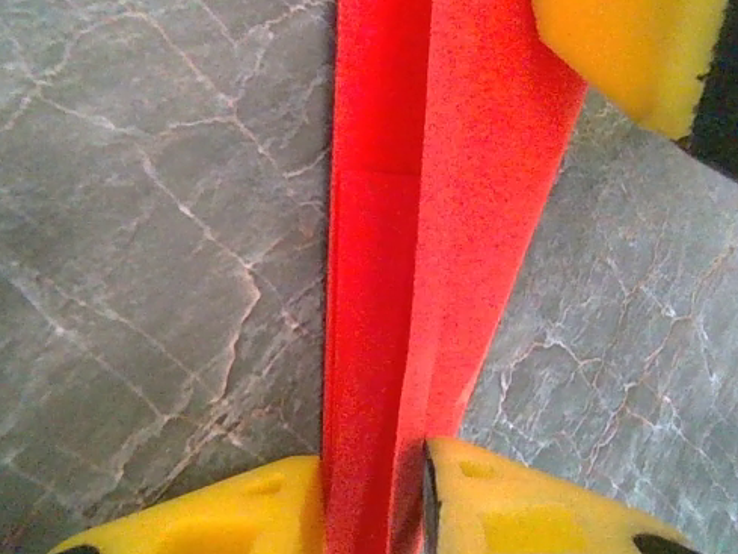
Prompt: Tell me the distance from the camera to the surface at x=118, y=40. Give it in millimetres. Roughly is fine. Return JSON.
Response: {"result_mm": 75}

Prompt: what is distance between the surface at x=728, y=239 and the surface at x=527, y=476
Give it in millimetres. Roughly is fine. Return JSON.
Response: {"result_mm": 131}

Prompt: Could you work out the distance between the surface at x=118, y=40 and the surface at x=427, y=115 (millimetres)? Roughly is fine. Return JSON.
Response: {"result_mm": 49}

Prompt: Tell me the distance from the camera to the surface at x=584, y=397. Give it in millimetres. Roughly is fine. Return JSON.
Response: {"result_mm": 135}

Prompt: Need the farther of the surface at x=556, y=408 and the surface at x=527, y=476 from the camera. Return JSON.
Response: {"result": "surface at x=556, y=408"}

